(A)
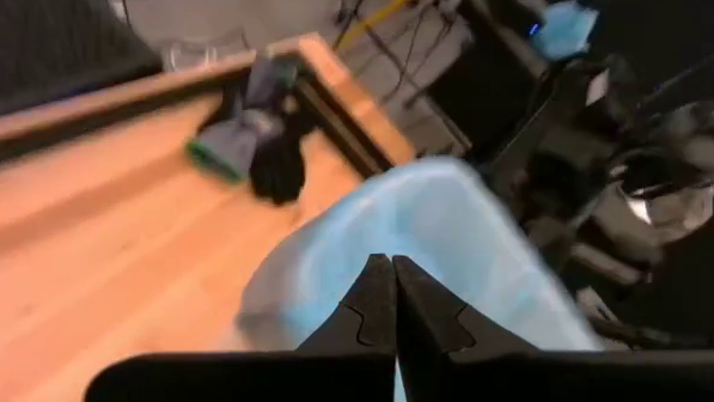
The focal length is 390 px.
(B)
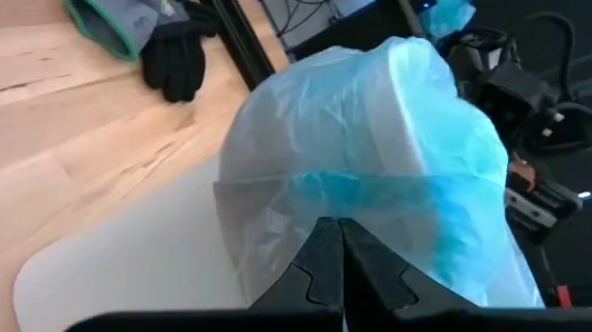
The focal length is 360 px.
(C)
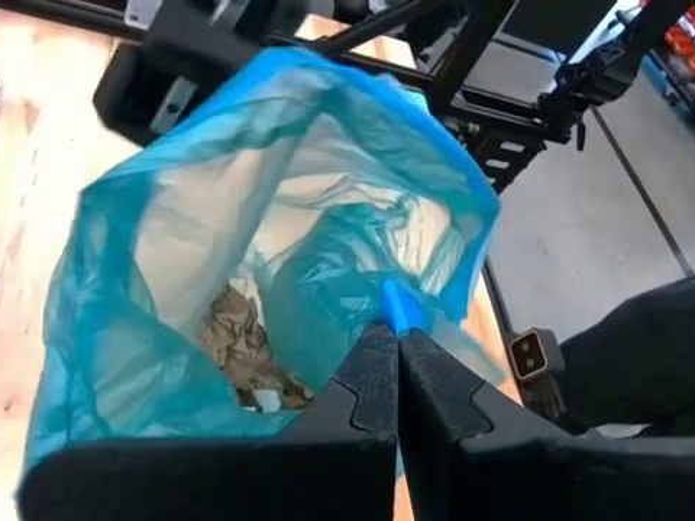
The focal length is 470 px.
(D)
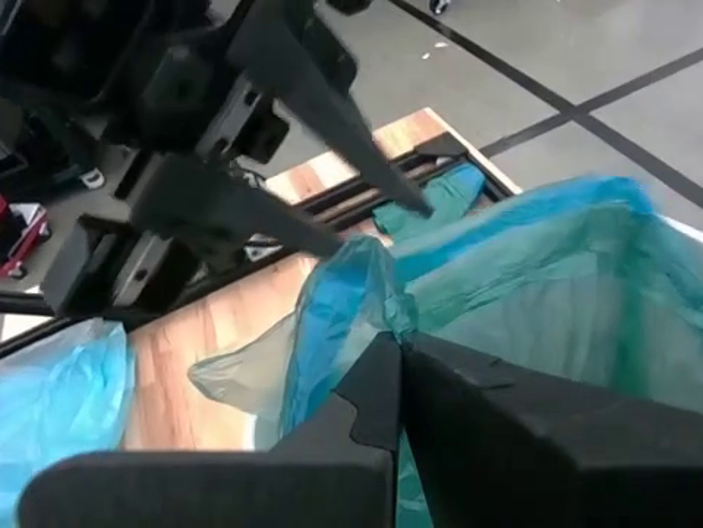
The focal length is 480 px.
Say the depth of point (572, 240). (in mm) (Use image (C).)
1898
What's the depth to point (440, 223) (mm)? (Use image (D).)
612
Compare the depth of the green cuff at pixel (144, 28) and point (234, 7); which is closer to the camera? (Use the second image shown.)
green cuff at pixel (144, 28)
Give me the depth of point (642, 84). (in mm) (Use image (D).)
1892
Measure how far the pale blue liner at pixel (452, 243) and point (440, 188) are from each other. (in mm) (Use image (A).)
40
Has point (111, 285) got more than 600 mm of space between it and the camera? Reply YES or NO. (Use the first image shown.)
NO
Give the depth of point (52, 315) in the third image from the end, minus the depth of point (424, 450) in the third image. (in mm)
187
